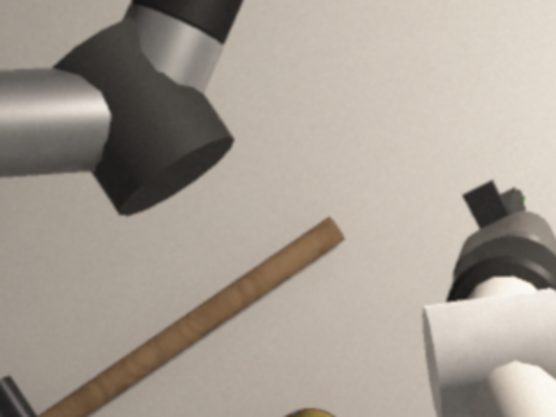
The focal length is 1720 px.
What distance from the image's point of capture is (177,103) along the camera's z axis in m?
1.188

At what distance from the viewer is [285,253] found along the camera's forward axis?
4.838 ft

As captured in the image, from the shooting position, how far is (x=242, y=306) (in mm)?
1472

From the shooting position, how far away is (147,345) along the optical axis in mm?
1463

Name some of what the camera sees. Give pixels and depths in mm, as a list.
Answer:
- hammer [145, 357]: 1459 mm

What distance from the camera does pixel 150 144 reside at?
1.176 m

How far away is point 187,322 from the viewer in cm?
146.4

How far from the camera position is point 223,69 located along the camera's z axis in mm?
1529

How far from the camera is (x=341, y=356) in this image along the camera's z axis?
148.2 centimetres
